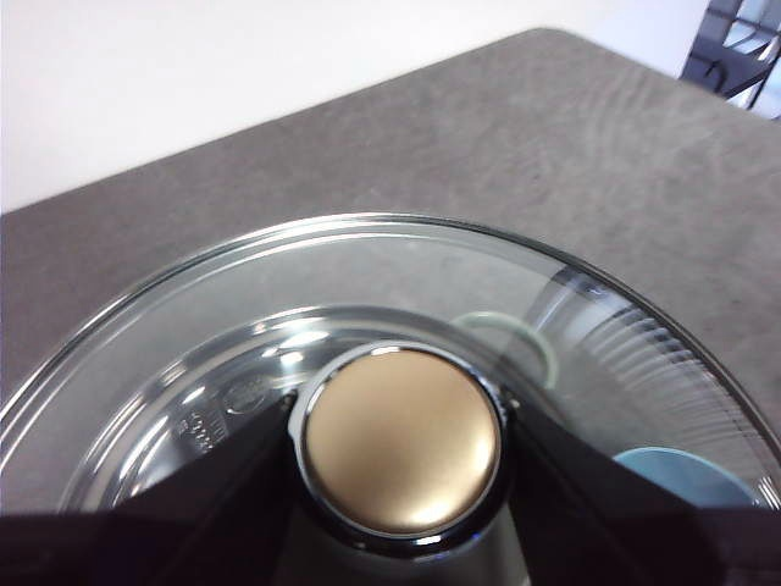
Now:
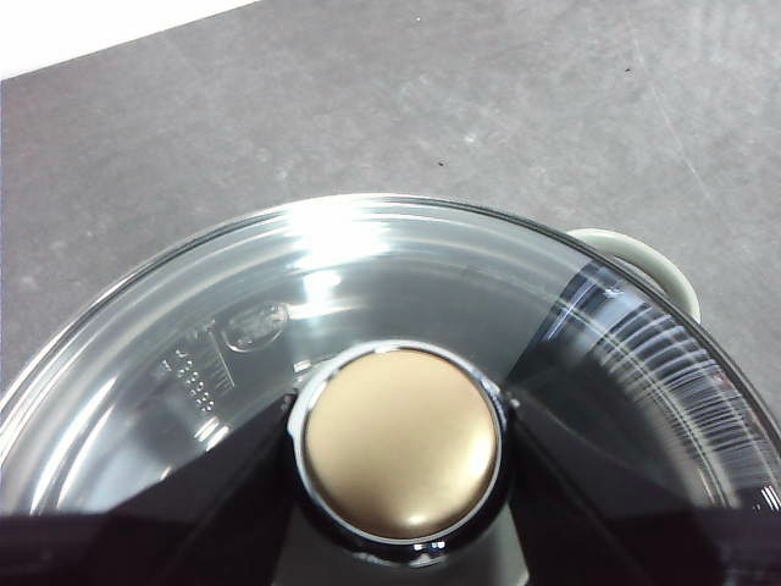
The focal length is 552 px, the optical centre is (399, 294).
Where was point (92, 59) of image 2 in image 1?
[99, 186]
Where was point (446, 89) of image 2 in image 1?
[391, 199]
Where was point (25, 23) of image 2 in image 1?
[44, 160]
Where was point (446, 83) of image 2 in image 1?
[391, 194]
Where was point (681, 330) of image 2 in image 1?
moved
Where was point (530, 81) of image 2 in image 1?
[459, 189]
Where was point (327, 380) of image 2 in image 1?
moved
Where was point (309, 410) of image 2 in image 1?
moved
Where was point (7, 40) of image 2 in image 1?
[29, 174]
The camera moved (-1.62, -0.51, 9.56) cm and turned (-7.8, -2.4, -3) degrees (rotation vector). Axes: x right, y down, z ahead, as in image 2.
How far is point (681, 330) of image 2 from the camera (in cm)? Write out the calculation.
Match in image 1: it moved, so can't triangulate
Estimated depth ≈ 19.0 cm
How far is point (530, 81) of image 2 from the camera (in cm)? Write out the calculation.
Match in image 1: (459, 189)
Lens distortion: small
Without the rotation = (459, 189) rotated by (7.8, 2.4, 3) degrees = (493, 112)
Disparity in x = 493 - 530 = -37 px
Pixels from centre = 493 - 399 = 94 px
Depth = (focal length × move right - pixels from centre × move ahead) / disparity = (552 × (-1.62) - 94 × 9.56) / (-37) = (-894.24 - 898.64) / (-37) = -1792.88 / (-37) = 48.5 cm
